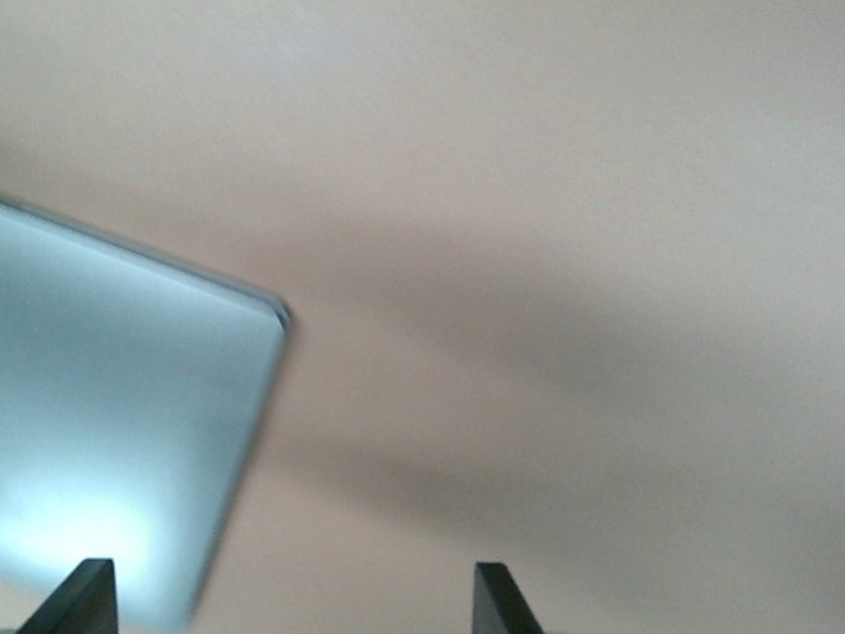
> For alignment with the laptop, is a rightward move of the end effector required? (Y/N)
N
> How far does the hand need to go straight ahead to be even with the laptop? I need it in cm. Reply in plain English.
The remaining forward travel before the fingers are even with the laptop is 14.0 cm.
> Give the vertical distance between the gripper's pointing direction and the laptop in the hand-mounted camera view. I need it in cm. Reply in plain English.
In the eye-in-hand camera, the up/down gap between the gripper's aim and the laptop is 2.5 cm up.
